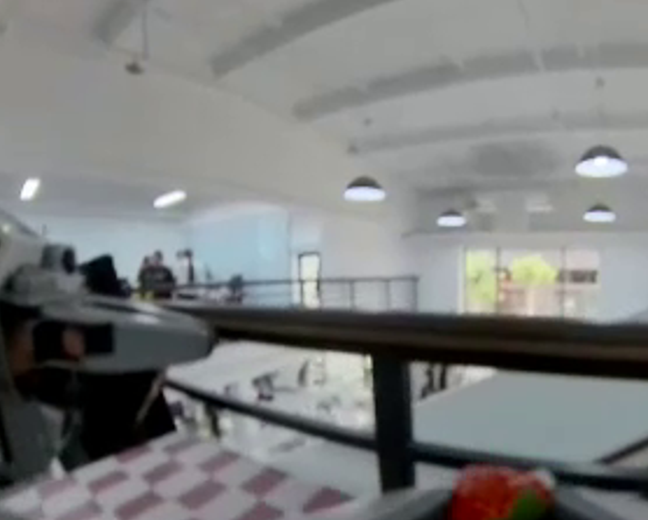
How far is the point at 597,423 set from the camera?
1.390 m

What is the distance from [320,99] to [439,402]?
5.188 metres

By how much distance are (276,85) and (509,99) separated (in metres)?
3.417

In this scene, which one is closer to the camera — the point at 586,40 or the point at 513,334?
the point at 513,334

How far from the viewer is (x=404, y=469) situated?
20.24 inches

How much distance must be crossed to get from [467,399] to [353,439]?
5.539 ft

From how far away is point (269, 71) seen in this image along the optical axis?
5.159 metres

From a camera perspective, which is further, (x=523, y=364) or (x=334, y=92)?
(x=334, y=92)

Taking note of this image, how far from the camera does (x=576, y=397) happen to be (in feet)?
4.893

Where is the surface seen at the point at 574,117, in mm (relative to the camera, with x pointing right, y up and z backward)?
(3558, 2420, -4395)

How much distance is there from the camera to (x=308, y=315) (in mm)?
649

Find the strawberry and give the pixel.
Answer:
[502, 518]

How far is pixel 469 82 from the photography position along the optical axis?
421.9 centimetres

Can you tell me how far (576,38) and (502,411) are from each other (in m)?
4.107

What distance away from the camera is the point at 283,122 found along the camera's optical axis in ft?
21.265

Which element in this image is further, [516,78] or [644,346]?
[516,78]

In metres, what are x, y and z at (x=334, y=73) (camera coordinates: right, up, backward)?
(-0.008, 2.610, -5.043)

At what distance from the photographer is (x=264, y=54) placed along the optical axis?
14.750ft
